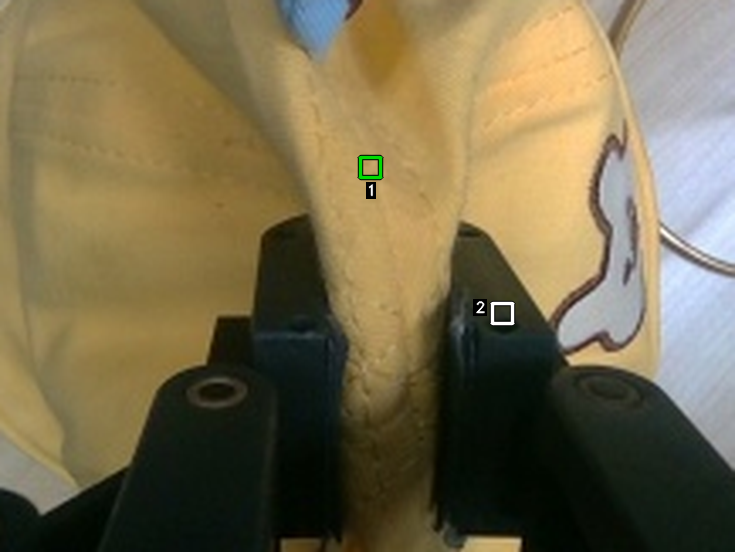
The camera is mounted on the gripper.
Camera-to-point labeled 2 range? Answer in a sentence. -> In camera coordinates, the point labeled 2 has a depth of 8.6 centimetres.
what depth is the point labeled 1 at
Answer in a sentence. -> The camera sees the point labeled 1 at a depth of 9.1 centimetres.
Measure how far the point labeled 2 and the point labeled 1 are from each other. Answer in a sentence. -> The actual distance between the point labeled 2 and the point labeled 1 is close to 2.4 centimetres.
